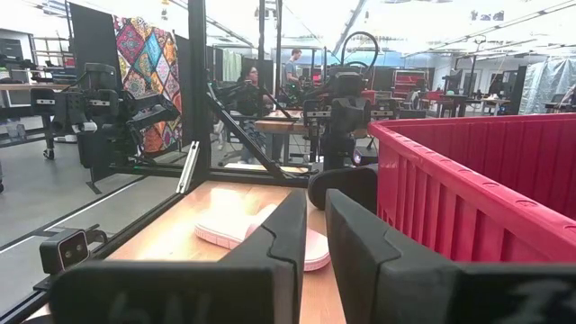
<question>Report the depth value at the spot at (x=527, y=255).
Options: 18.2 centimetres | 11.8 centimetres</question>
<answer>18.2 centimetres</answer>
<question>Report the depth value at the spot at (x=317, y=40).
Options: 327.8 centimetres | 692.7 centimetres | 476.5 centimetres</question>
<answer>476.5 centimetres</answer>
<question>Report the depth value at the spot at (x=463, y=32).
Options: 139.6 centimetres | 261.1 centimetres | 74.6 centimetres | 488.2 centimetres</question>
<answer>488.2 centimetres</answer>
